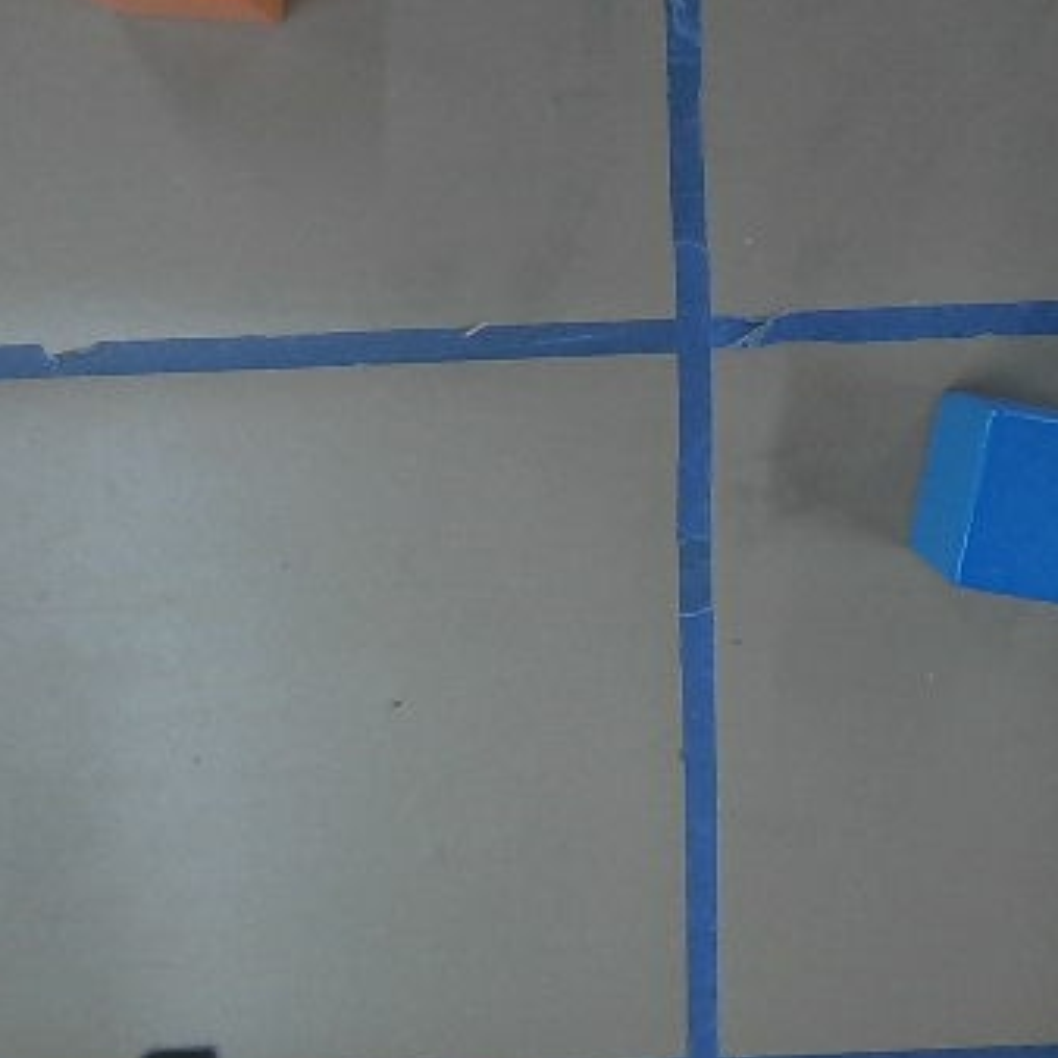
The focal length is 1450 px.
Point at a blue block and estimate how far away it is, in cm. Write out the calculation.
Pixel: (1031, 499)
Opposite edges: (1016, 594), (1055, 414)
Apparent size = √((1055 - 1016)² + (594 - 414)²) = 184 px
True size ≈ 4.9 cm
Distance from the camera = focal length · true size / apparent size = 1450 · 4.9 / 184 = 38.6 cm
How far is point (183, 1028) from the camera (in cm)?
46.8
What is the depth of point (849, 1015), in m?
0.470
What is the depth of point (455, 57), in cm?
41.0
